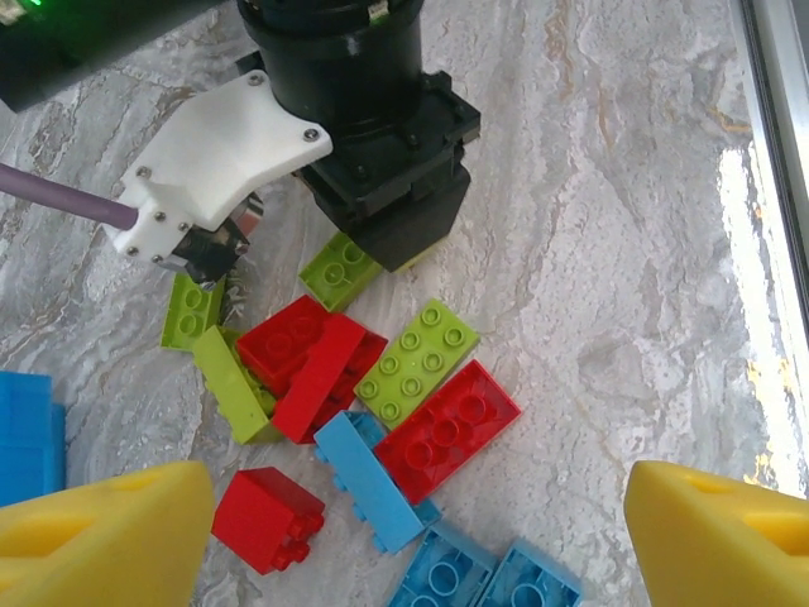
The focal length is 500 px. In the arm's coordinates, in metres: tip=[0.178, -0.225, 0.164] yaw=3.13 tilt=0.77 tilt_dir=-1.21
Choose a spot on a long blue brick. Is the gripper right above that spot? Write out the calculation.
Long blue brick: pixel (368, 481)
Where the gripper would land: (528, 457)
Offset right in the image: about -0.066 m
Offset up in the image: about -0.009 m
Image right, in the arm's axes = (cos(yaw), sin(yaw)) = (cos(3.13), sin(3.13)) = (-1.000, 0.012)
Image up, in the arm's axes = (-sin(yaw), cos(yaw)) = (-0.012, -1.000)
Move = offset right * image right + offset up * image up = -0.066 * (-1.000, 0.012) + (-0.009) * (-0.012, -1.000) = (0.066, 0.008) m
Target = tip + move = (0.178, -0.225) + (0.066, 0.008) = (0.244, -0.217) m
Length of the move = sqrt(0.066^2 + 0.008^2) = 0.066 m
Lined up (within 0.02 m)? 0.066 >= 0.02, so no
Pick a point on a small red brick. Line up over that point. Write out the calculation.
Small red brick: pixel (268, 516)
Where the gripper would land: (528, 457)
Offset right in the image: about -0.116 m
Offset up in the image: about -0.026 m
Image right, in the arm's axes = (cos(yaw), sin(yaw)) = (cos(3.13), sin(3.13)) = (-1.000, 0.012)
Image up, in the arm's axes = (-sin(yaw), cos(yaw)) = (-0.012, -1.000)
Move = offset right * image right + offset up * image up = -0.116 * (-1.000, 0.012) + (-0.026) * (-0.012, -1.000) = (0.116, 0.025) m
Target = tip + move = (0.178, -0.225) + (0.116, 0.025) = (0.294, -0.200) m
Length of the move = sqrt(0.116^2 + 0.025^2) = 0.119 m
Already lined up (within 0.02 m)? 0.119 >= 0.02, so no
